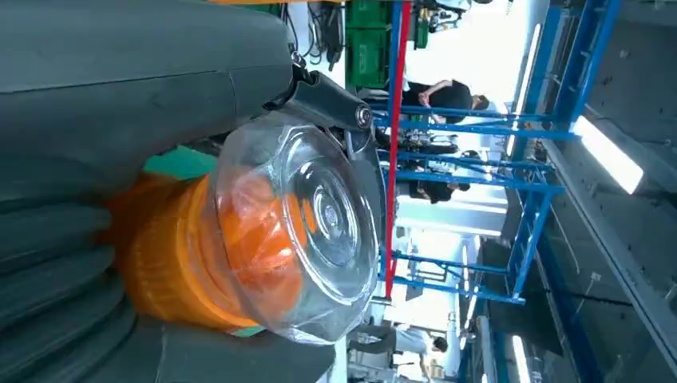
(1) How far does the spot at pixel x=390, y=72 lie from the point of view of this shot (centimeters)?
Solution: 243.9
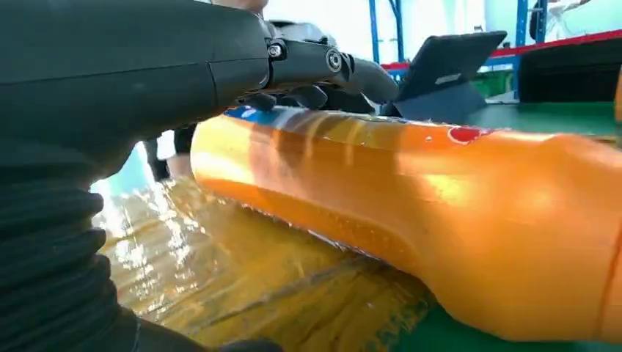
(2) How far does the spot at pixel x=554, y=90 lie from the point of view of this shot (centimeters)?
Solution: 56.7
